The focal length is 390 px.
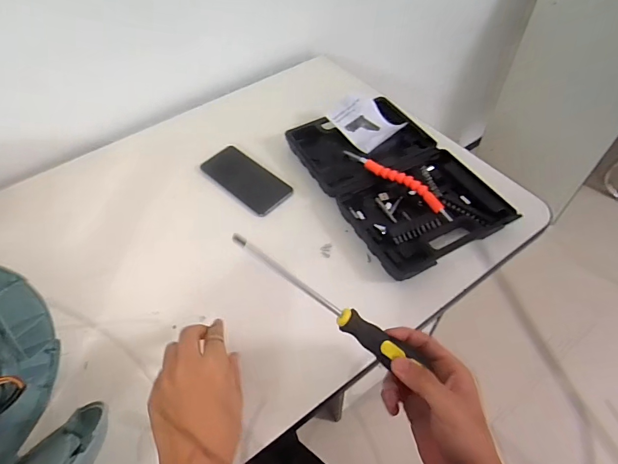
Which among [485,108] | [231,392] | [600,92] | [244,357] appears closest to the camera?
[231,392]

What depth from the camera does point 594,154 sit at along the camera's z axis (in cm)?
111.9

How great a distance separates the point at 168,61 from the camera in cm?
114.5

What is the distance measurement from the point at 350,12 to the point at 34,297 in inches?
41.65

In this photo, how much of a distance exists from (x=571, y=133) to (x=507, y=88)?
0.24m

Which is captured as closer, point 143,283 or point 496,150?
point 143,283

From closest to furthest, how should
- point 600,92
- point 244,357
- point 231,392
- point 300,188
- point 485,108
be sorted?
point 231,392
point 244,357
point 300,188
point 600,92
point 485,108

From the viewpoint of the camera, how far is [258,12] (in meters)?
1.12

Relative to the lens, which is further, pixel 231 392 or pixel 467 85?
pixel 467 85

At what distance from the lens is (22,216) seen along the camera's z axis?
61.2 centimetres

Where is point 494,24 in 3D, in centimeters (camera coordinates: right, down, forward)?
(56.3, -62.8, 118.6)

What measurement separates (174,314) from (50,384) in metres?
0.15

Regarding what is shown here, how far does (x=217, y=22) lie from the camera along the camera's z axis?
3.674 feet

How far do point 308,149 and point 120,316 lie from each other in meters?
0.39

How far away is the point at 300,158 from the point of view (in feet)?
2.16

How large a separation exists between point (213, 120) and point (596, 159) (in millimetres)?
1075

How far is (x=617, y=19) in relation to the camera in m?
1.01

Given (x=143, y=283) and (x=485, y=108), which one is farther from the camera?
(x=485, y=108)

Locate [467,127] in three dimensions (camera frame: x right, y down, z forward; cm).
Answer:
(58.8, -38.6, 144.6)

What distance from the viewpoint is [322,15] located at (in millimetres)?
1118

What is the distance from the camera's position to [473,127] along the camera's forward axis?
55.99 inches

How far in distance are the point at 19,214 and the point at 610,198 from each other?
161.6 centimetres

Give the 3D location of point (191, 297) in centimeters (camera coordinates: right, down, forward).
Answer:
(-16.1, 9.0, 53.7)
